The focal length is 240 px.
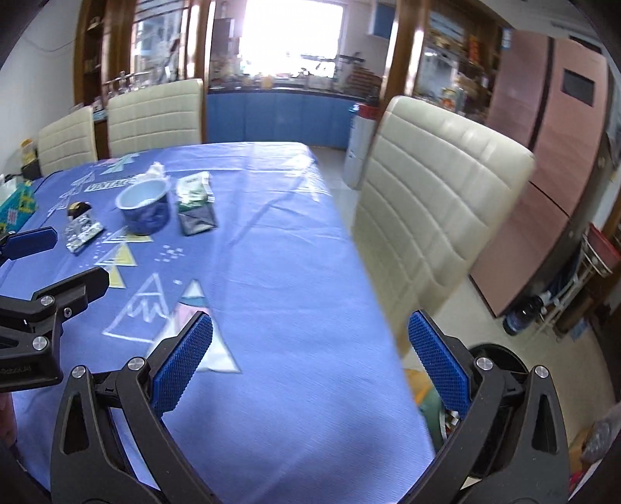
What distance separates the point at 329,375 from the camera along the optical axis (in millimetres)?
175

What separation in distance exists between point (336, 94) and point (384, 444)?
10.939 feet

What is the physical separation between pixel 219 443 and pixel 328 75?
3671 millimetres

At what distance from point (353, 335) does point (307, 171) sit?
0.35 meters

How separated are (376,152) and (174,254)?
1.609ft

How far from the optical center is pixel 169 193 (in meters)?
0.36

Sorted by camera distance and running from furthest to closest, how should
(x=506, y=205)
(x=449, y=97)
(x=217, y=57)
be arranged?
(x=217, y=57) > (x=449, y=97) > (x=506, y=205)

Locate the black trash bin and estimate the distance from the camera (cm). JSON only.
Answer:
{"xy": [501, 359], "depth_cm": 26.4}

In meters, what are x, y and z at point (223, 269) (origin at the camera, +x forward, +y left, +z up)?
(0.249, 0.094, -0.022)

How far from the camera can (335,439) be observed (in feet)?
0.44

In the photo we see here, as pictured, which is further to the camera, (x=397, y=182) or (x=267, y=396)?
(x=397, y=182)

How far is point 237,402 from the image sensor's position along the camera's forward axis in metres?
0.15

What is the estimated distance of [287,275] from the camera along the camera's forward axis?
0.26 meters

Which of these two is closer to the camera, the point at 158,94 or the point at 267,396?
the point at 267,396

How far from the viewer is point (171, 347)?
7.5 cm

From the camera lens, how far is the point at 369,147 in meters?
1.88

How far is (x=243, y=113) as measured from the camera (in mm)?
2561

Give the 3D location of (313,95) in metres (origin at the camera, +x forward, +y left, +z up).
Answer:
(2.516, -0.044, 1.890)
